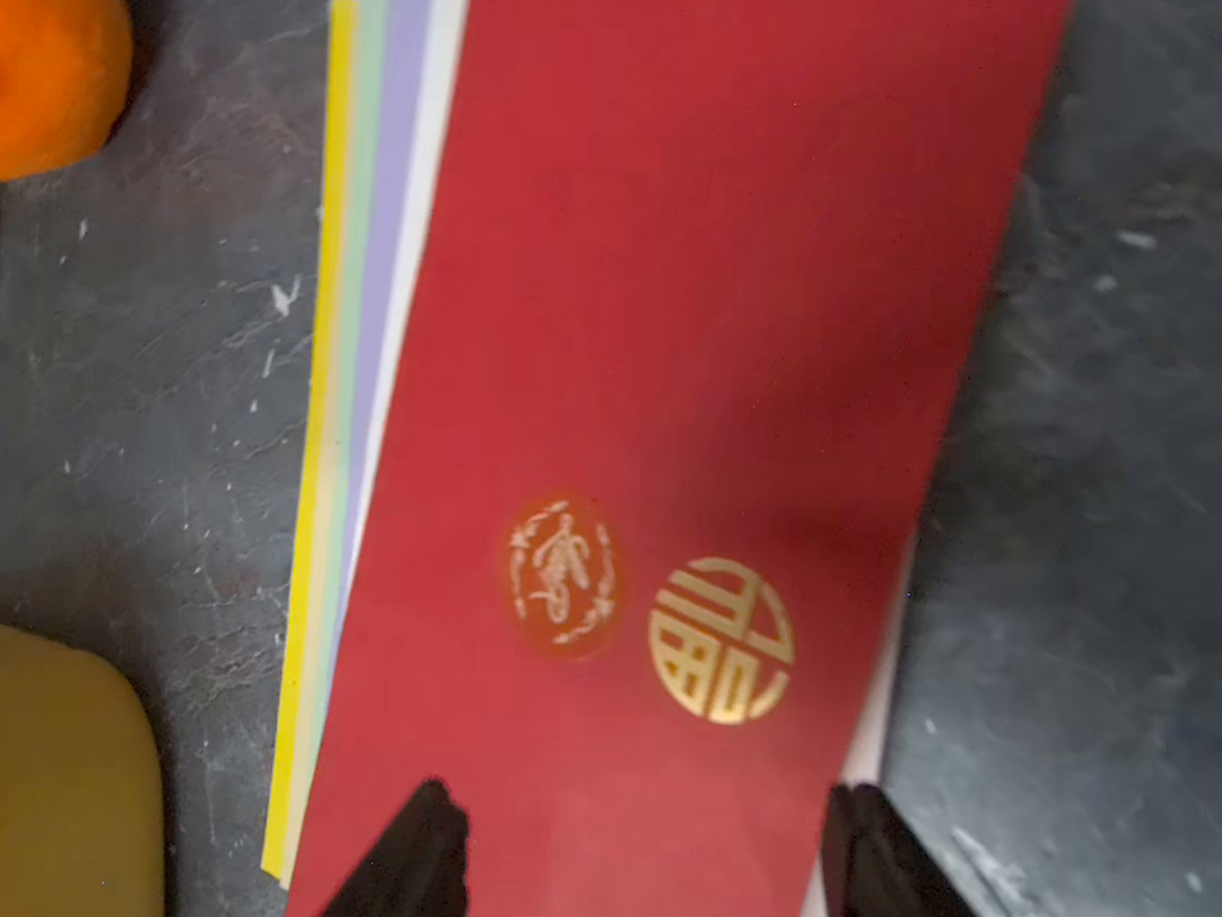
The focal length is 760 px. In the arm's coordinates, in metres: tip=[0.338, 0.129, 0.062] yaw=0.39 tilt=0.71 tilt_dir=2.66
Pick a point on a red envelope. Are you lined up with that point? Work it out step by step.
Red envelope: at (704, 289)
Going straight down, the gripper lands at: (773, 716)
Offset right in the image ~ -0.011 m
Offset up in the image ~ 0.068 m
Image right, in the arm's axes = (cos(yaw), sin(yaw)) = (cos(0.39), sin(0.39)) = (0.925, 0.380)
Image up, in the arm's axes = (-sin(yaw), cos(yaw)) = (-0.380, 0.925)
Move = offset right * image right + offset up * image up = -0.011 * (0.925, 0.380) + 0.068 * (-0.380, 0.925) = (-0.036, 0.059) m
Target = tip + move = (0.338, 0.129) + (-0.036, 0.059) = (0.302, 0.188) m
Distance to move = sqrt((-0.036)**2 + 0.059**2) = 0.069 m
Lined up (within 0.02 m)? 0.069 >= 0.02, so no
